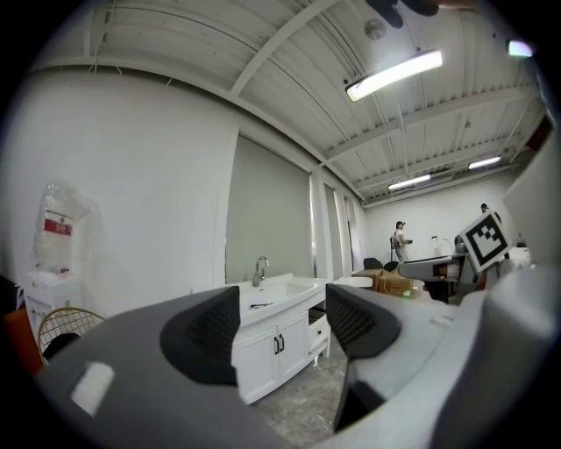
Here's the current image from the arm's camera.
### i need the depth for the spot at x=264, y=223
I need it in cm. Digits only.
145.3

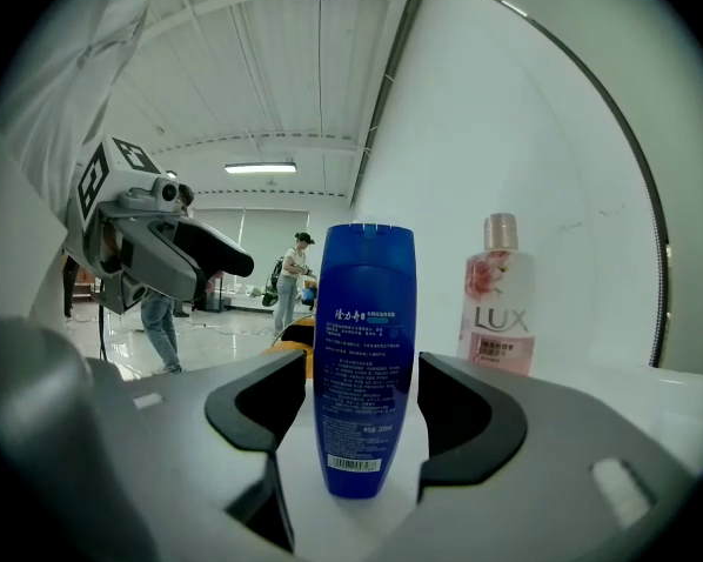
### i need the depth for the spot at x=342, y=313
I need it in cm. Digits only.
8.4

